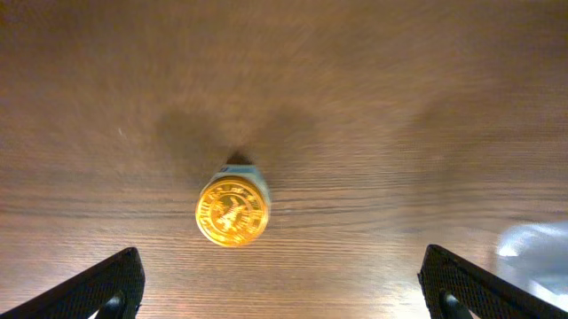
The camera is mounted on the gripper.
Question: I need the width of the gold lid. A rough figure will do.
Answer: The span of the gold lid from edge to edge is 4 centimeters.

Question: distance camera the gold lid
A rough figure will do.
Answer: In this image, the depth of the gold lid is roughly 16 centimeters.

